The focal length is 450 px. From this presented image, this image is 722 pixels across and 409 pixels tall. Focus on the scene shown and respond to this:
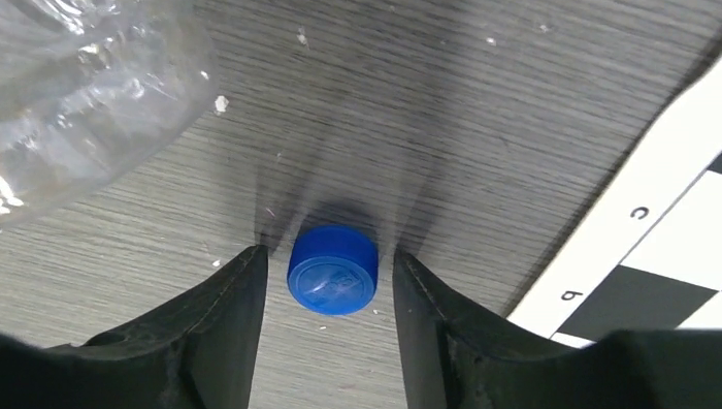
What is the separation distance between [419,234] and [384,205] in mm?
16

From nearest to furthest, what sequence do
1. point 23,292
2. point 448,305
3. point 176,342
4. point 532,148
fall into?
point 176,342 → point 448,305 → point 532,148 → point 23,292

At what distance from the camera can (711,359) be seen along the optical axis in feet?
0.114

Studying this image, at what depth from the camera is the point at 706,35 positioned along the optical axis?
0.343 ft

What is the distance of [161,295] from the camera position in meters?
0.169

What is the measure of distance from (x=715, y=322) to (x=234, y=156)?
172 mm

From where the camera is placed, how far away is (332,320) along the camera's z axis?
17.3cm

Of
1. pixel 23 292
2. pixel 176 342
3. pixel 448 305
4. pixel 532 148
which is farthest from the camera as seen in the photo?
pixel 23 292

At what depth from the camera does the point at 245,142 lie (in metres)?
0.126

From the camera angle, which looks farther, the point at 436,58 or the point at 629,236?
the point at 629,236

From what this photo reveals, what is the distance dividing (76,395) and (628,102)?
0.420 ft

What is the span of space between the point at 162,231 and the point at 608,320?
160 millimetres

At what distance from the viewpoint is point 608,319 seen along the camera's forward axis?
16.2 centimetres

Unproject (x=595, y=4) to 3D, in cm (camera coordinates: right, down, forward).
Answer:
(5.2, -4.4, 10.1)

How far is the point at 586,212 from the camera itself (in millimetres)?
136

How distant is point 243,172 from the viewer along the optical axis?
13.2cm

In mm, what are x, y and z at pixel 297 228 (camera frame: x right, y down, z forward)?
(-21, 8, 145)

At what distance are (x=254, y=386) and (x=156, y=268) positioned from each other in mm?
81

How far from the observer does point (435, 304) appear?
0.097 metres

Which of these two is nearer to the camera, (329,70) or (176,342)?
(176,342)

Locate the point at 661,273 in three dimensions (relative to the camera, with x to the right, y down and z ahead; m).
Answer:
(0.096, 0.022, 0.147)

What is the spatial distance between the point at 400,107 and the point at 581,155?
0.051m

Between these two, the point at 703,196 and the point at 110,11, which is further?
the point at 703,196
